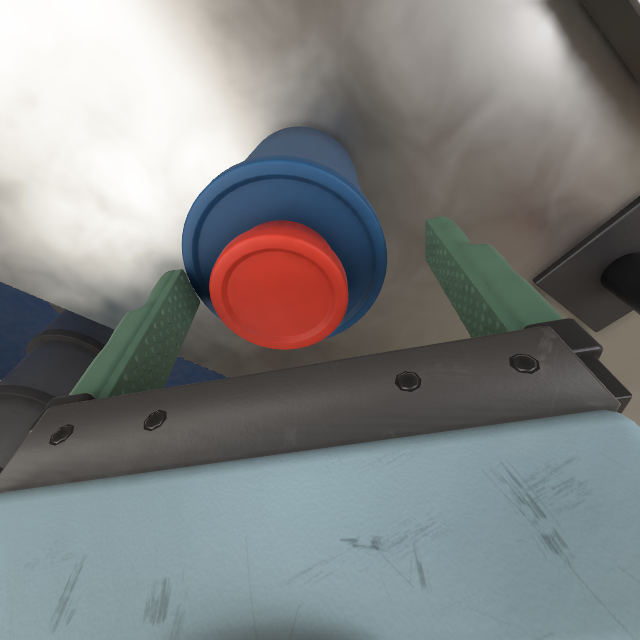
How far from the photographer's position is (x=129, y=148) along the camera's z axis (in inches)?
8.99

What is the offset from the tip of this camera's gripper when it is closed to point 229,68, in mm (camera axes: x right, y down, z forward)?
(-49, -129, 49)

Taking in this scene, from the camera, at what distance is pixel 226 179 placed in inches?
4.94

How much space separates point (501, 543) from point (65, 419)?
0.273 feet

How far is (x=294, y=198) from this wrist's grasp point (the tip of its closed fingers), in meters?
0.030

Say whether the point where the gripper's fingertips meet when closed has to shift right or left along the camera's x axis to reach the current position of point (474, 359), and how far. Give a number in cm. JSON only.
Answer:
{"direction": "right", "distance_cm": 3.6}

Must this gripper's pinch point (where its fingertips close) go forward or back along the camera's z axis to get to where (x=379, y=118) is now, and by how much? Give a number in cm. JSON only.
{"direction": "forward", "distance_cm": 6.4}

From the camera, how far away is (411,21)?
0.184m

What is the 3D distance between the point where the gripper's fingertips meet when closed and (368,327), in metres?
0.188

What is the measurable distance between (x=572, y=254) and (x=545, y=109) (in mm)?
117

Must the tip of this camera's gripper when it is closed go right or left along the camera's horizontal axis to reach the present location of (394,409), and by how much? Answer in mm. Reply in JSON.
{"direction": "right", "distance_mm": 20}

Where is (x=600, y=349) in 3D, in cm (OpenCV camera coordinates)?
(6.2, 0.7, 7.1)

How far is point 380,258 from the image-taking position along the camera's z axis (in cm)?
14.5

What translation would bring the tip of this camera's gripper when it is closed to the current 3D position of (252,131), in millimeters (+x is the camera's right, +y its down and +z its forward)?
(-39, -102, 70)

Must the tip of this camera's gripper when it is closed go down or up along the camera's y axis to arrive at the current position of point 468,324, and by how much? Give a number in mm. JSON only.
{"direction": "down", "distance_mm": 28}

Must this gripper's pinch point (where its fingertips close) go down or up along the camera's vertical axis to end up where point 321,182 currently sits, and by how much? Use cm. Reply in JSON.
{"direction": "up", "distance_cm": 2.7}

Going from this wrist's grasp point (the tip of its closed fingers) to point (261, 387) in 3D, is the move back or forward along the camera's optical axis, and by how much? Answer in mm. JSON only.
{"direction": "back", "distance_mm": 84}

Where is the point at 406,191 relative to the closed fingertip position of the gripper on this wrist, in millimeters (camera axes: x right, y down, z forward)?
(72, -71, 93)

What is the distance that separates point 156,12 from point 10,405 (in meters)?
0.568

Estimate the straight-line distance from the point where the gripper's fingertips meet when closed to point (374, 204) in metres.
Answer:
0.127
